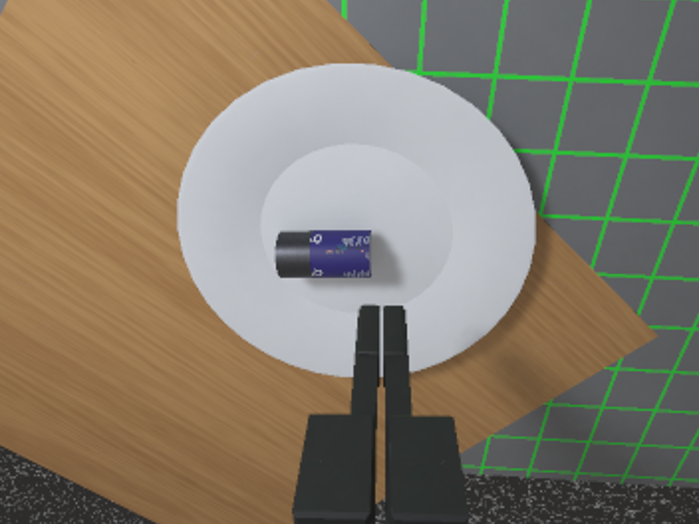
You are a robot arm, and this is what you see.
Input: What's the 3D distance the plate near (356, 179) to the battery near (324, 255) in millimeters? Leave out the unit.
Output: 43
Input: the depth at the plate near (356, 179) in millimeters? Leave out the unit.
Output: 240
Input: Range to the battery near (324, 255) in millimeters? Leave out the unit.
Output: 238
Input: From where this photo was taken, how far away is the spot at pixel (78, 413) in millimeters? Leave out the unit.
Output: 368
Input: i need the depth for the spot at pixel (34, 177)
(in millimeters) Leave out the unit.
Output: 261
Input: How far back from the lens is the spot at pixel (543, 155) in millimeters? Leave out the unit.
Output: 227
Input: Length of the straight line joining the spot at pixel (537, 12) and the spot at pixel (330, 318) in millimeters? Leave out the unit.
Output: 200
